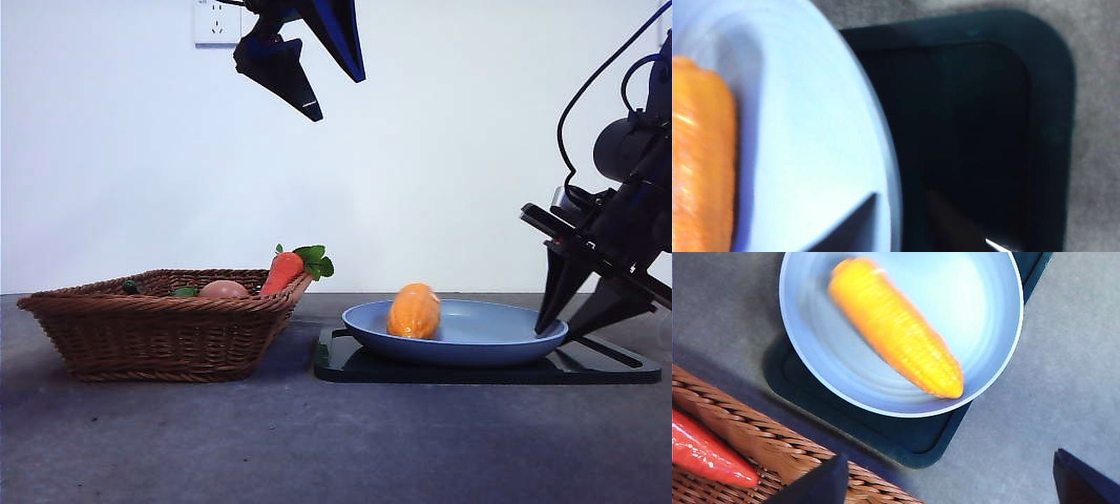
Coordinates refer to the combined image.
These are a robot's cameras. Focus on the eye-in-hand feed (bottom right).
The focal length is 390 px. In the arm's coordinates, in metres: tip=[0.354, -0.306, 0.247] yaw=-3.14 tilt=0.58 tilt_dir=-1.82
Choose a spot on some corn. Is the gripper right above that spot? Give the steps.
Corn: pixel (896, 337)
Spot straight below the gripper: (914, 453)
Error right in the image ~ -0.018 m
Error up in the image ~ 0.091 m
Image right, in the arm's axes = (cos(yaw), sin(yaw)) = (cos(-3.14), sin(-3.14)) = (-1.000, -0.002)
Image up, in the arm's axes = (-sin(yaw), cos(yaw)) = (0.002, -1.000)
Move = error right * image right + error up * image up = -0.018 * (-1.000, -0.002) + 0.091 * (0.002, -1.000) = (0.018, -0.091) m
Goal = tip + move = (0.354, -0.306) + (0.018, -0.091) = (0.372, -0.397) m
Distance to move = sqrt(0.018**2 + (-0.091)**2) = 0.093 m
Lined up (within 0.02 m)? 0.093 >= 0.02, so no
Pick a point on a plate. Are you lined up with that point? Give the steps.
Plate: pixel (972, 265)
Spot straight below the gripper: (914, 453)
Error right in the image ~ 0.051 m
Error up in the image ~ 0.172 m
Image right, in the arm's axes = (cos(yaw), sin(yaw)) = (cos(-3.14), sin(-3.14)) = (-1.000, -0.002)
Image up, in the arm's axes = (-sin(yaw), cos(yaw)) = (0.002, -1.000)
Move = error right * image right + error up * image up = 0.051 * (-1.000, -0.002) + 0.172 * (0.002, -1.000) = (-0.051, -0.172) m
Goal = tip + move = (0.354, -0.306) + (-0.051, -0.172) = (0.303, -0.478) m
Distance to move = sqrt((-0.051)**2 + (-0.172)**2) = 0.179 m
Lined up (within 0.02 m)? 0.179 >= 0.02, so no
